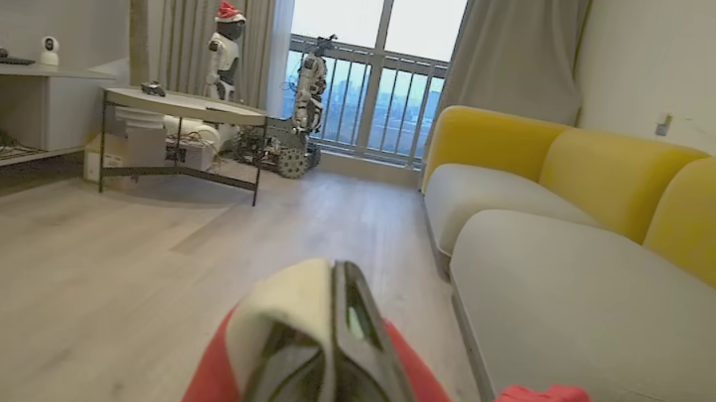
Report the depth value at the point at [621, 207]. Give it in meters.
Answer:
1.87 m.
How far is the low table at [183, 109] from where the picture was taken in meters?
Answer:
2.13 m.
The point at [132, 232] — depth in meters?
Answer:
1.82 m.
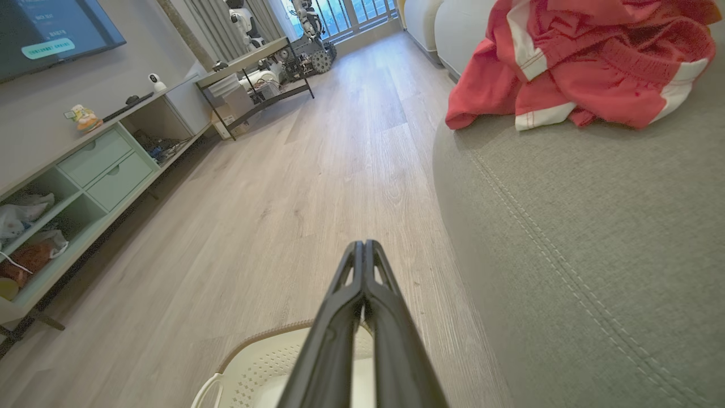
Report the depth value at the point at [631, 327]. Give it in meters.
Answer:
0.17 m.
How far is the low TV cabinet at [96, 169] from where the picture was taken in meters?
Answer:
1.35 m.
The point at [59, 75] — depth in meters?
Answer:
1.63 m.
